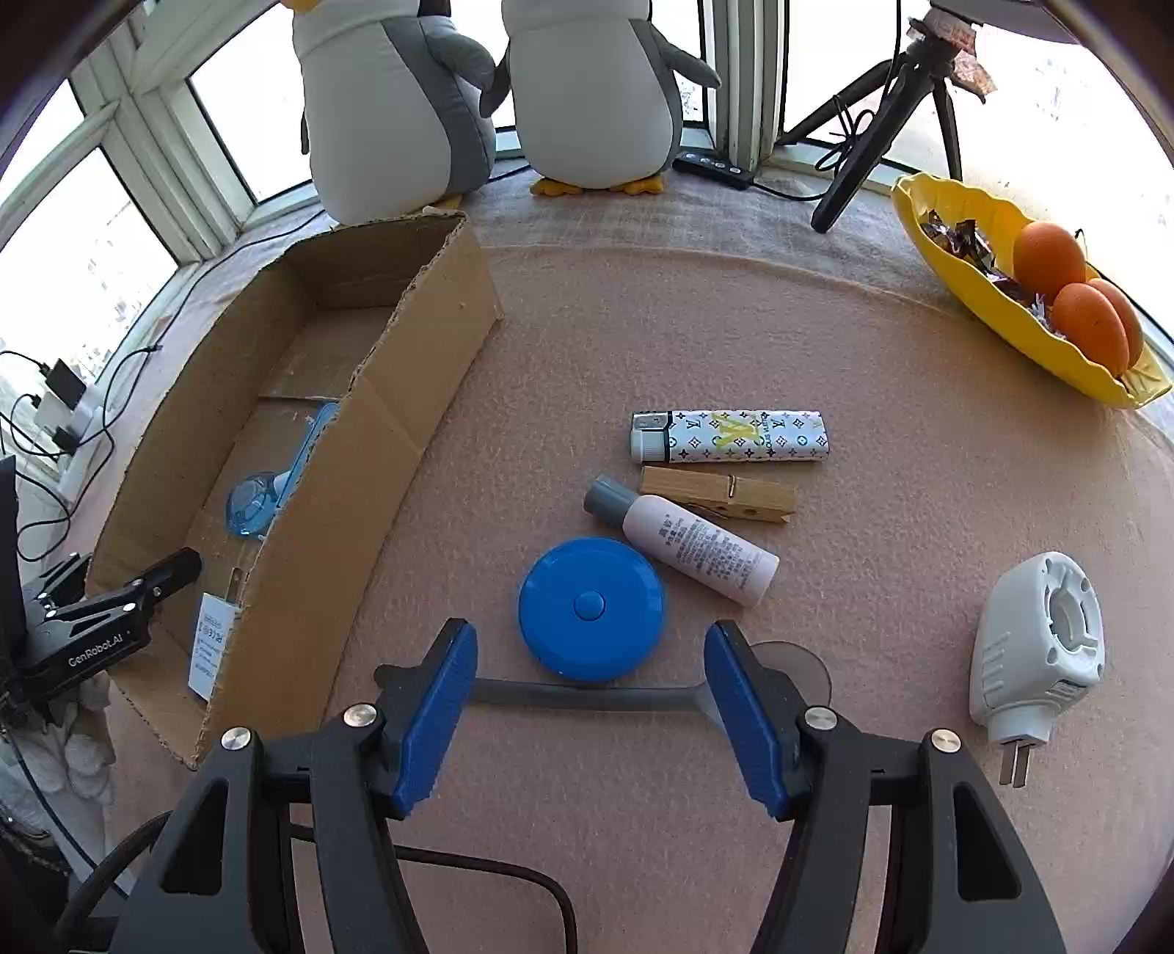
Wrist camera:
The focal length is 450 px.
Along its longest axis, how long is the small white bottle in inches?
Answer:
2.8
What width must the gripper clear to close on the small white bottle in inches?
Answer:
0.8
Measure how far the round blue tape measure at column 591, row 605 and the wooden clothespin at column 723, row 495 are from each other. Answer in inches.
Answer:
2.4
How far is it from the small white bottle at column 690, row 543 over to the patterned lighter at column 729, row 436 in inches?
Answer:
2.0
